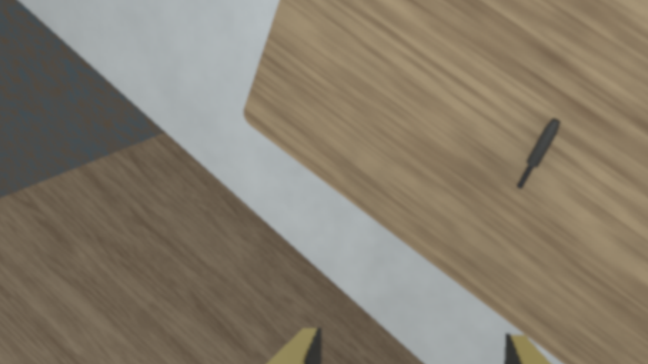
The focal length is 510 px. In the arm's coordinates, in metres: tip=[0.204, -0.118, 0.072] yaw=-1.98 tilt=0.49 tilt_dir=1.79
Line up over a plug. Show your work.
Plug: pixel (540, 149)
Going straight down, the gripper lands at: (526, 162)
Gap right in the picture ~ 0.007 m
Gap up in the picture ~ 0.013 m
Picture right, in the arm's axes = (cos(yaw), sin(yaw)) = (cos(-1.98), sin(-1.98)) = (-0.398, -0.917)
Picture up, in the arm's axes = (-sin(yaw), cos(yaw)) = (0.917, -0.398)
Move = gap right * picture right + gap up * picture up = 0.007 * (-0.398, -0.917) + 0.013 * (0.917, -0.398) = (0.009, -0.012) m
Goal = tip + move = (0.204, -0.118) + (0.009, -0.012) = (0.213, -0.130) m
Distance to move = sqrt(0.009**2 + (-0.012)**2) = 0.015 m
Lined up before the move (within 0.02 m)? 0.015 < 0.02, so yes
